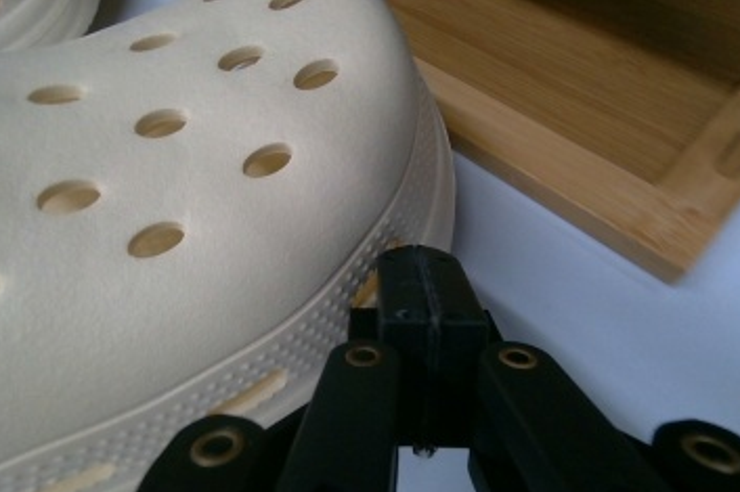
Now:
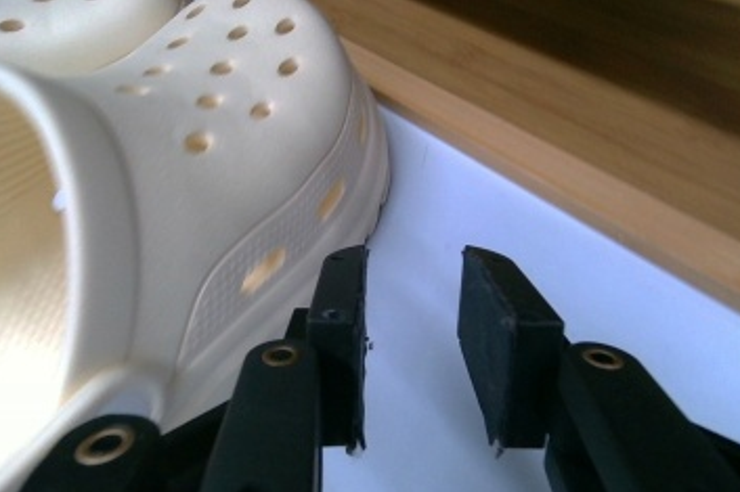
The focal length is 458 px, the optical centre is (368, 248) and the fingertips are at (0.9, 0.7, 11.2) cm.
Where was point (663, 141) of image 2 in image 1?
[580, 67]
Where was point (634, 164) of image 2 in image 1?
[542, 94]
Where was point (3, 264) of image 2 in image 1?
out of view
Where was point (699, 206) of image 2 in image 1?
[609, 140]
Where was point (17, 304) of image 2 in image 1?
out of view
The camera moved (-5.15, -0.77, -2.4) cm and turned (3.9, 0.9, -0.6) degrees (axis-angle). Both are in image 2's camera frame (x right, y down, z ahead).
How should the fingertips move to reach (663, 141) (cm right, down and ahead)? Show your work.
Match in image 1: (580, 67)
Lens distortion: small
With the camera's turn undone = (580, 67) rotated by (-3.9, -0.9, 0.6) degrees = (568, 105)
Shift in x = 568 − 663 = -95 px
Pixels from centre = 568 − 368 = 200 px
Depth = (focal length × move right − pixels from centre × move ahead) ÷ shift = (458 × (-5.15) − 200 × (-2.4)) ÷ (-95) = (-2358.7 − (-480)) ÷ (-95) = -1878.7 ÷ (-95) = 19.8 cm
Right of the camera ≈ 12.9 cm
Down from the camera ≈ -4.7 cm
From the fingertips = (right, down, depth) − fingertips = (12.9, -4.7, 19.8) − (0.9, 0.7, 11.2) = (12.0, -5.4, 8.6) cm
Is that point where the fingertips would close? no
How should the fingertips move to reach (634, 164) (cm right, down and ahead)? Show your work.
Match in image 1: (542, 94)
Lens distortion: small
With the camera's turn undone = (542, 94) rotated by (-3.9, -0.9, 0.6) degrees = (532, 130)
Shift in x = 532 − 634 = -102 px
Pixels from centre = 532 − 368 = 164 px
Depth = (focal length × move right − pixels from centre × move ahead) ÷ shift = (458 × (-5.15) − 164 × (-2.4)) ÷ (-102) = (-2358.7 − (-393.6)) ÷ (-102) = -1965.1 ÷ (-102) = 19.3 cm
Right of the camera = (x − centre x) × depth ÷ focal length = (634 − 368) × 19.3 ÷ 458 = 11.2 cm
Down from the camera = (y − centre y) × depth ÷ focal length = (164 − 248) × 19.3 ÷ 458 = -3.5 cm
From the fingertips = (right, down, depth) − fingertips = (11.2, -3.5, 19.3) − (0.9, 0.7, 11.2) = (10.3, -4.2, 8.1) cm
Is that point where the fingertips would close? no
